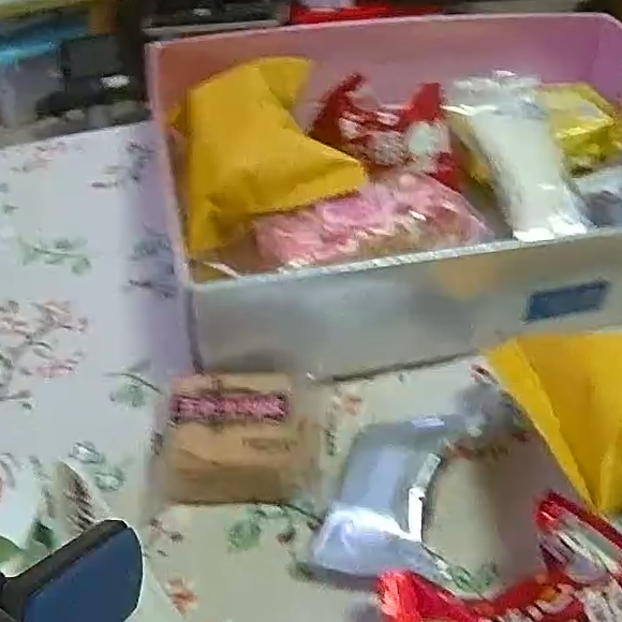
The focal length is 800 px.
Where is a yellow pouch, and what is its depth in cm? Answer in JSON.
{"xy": [249, 164], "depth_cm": 29.1}
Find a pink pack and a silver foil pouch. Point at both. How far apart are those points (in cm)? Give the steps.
Pink pack: pixel (367, 223), depth ~ 27.8 cm
Silver foil pouch: pixel (383, 502), depth ~ 21.2 cm
Difference across the image ~ 8.4 cm
Depth difference = 27.8 - 21.2 = 6.6 cm
Total distance = sqrt(difference across the image**2 + depth difference**2) = sqrt(8.4**2 + 6.6**2) = 10.7 cm
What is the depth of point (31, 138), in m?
0.99
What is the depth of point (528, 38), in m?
0.41
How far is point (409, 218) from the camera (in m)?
0.29
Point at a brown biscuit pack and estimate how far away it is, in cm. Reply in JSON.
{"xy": [233, 443], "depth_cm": 22.2}
